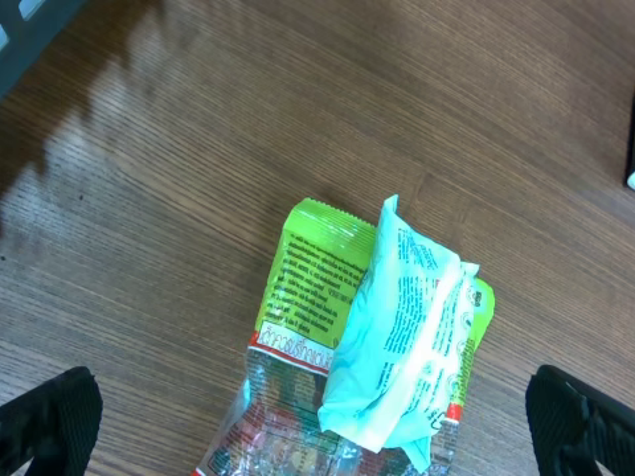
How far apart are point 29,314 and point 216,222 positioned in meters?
0.098

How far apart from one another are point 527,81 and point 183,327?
0.966 feet

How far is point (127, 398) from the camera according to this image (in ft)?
0.681

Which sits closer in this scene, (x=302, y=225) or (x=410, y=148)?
(x=302, y=225)

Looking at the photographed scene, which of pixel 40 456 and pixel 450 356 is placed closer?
pixel 40 456

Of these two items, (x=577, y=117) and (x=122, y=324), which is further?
(x=577, y=117)

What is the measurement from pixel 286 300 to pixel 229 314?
0.108 feet

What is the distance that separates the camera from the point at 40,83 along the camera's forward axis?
0.725 feet

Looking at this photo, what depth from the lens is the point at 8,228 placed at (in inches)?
8.09

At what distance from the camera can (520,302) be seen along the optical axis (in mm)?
282

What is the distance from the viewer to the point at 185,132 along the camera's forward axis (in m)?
0.238

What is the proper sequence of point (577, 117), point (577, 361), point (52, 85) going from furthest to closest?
point (577, 117) > point (577, 361) > point (52, 85)

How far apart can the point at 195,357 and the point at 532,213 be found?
9.42 inches

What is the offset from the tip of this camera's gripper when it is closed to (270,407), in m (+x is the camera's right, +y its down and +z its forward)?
(-0.021, 0.047, 0.109)

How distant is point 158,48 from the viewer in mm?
242

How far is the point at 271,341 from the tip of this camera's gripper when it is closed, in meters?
0.122

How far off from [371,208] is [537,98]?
166 millimetres

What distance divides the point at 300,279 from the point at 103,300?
9.9 cm

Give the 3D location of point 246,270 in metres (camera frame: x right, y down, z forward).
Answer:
(-0.039, 0.018, 0.235)

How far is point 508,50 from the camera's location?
0.318 m

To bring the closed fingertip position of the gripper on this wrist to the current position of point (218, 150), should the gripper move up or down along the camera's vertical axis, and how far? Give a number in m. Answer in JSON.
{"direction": "up", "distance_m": 0.083}

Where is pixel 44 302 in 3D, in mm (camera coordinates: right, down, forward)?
(-131, 31, 204)

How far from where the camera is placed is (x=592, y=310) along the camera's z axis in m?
0.298

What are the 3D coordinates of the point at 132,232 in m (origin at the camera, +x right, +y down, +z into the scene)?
(-0.095, -0.003, 0.221)

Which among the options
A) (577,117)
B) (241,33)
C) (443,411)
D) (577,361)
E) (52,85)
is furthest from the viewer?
(577,117)

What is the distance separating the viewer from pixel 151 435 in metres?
0.208

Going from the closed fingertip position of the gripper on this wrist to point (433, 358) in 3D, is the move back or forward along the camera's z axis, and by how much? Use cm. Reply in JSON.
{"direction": "forward", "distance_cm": 10.4}
